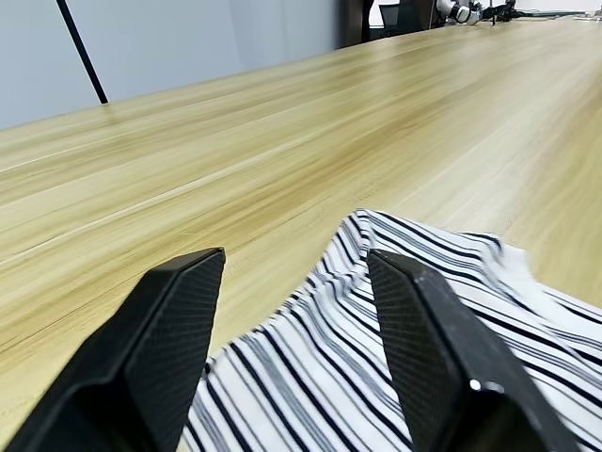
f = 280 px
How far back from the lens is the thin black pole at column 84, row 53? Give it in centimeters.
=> 70.8
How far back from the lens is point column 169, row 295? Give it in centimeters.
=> 6.5
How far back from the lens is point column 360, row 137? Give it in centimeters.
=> 41.6
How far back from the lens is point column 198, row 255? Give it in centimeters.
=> 8.7
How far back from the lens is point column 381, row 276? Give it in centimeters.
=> 8.7
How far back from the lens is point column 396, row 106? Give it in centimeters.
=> 50.3
